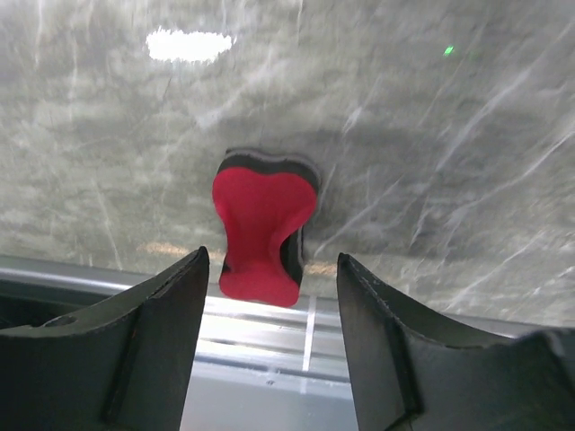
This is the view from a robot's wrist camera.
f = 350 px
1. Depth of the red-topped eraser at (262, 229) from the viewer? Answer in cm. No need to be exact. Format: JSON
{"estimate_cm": 13}
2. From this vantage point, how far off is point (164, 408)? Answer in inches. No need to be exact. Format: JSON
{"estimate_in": 4}
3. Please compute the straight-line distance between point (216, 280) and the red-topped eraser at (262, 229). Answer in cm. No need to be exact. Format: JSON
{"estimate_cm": 7}
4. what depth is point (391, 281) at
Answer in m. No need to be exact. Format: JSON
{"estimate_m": 0.17}
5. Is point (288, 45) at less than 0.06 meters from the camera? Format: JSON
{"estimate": false}
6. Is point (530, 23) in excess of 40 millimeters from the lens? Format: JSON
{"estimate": true}
